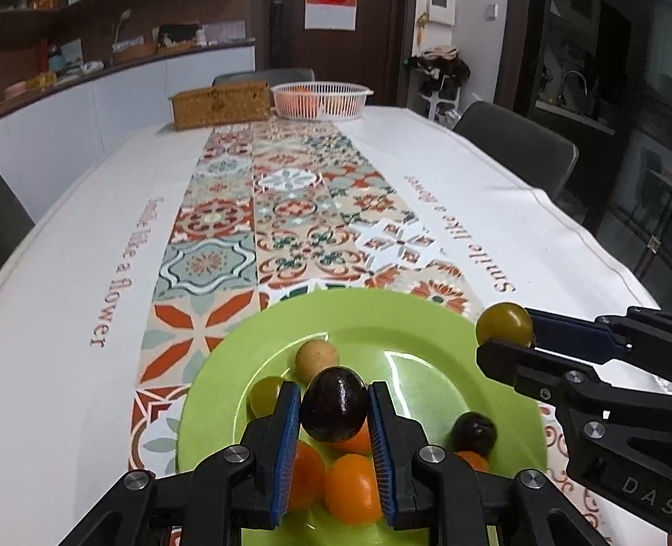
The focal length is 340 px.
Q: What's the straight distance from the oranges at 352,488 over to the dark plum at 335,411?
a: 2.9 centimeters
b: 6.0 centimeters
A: b
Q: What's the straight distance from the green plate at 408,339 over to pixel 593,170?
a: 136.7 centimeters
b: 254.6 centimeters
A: b
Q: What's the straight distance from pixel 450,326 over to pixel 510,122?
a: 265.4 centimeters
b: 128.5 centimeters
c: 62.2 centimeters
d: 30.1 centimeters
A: c
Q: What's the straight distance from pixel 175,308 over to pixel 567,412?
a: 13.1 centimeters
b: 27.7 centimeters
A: b
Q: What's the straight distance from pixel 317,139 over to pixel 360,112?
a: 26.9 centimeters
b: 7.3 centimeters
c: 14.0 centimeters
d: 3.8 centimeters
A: a
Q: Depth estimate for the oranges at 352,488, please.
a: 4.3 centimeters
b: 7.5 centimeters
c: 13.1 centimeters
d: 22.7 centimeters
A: c
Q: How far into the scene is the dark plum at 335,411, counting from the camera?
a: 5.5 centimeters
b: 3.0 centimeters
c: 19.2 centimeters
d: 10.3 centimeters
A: d
